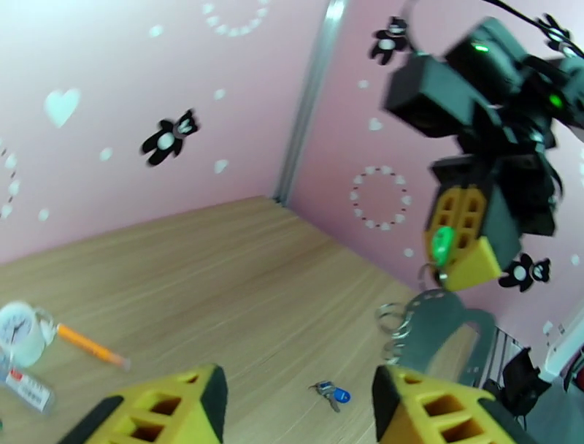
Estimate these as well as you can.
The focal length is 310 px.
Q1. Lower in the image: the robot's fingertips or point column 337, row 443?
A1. point column 337, row 443

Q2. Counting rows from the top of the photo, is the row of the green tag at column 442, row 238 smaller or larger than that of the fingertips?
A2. smaller

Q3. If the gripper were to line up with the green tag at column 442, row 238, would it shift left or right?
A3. right

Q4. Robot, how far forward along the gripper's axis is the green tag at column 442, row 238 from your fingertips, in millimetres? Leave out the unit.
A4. 100

